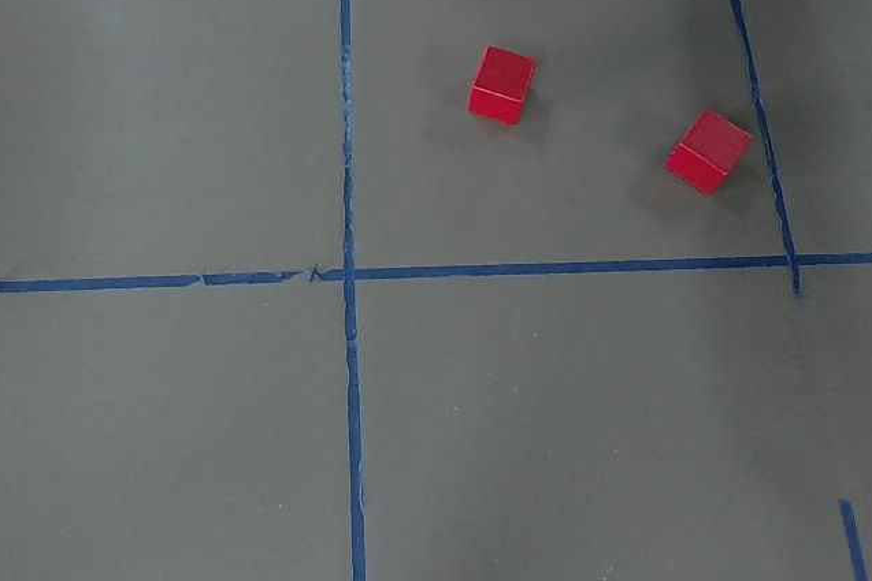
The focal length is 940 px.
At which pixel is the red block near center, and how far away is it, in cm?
(501, 86), 86.3 cm
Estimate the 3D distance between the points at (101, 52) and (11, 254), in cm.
21.4
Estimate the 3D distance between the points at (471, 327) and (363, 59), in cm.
28.2
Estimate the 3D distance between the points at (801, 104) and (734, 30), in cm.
10.0
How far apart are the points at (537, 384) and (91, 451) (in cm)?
37.3
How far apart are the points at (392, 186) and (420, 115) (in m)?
0.078
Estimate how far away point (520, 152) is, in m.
0.890
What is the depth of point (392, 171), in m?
0.878
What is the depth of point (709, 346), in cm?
82.2
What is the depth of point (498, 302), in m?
0.830
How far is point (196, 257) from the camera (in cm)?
83.8
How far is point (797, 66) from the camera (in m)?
0.946
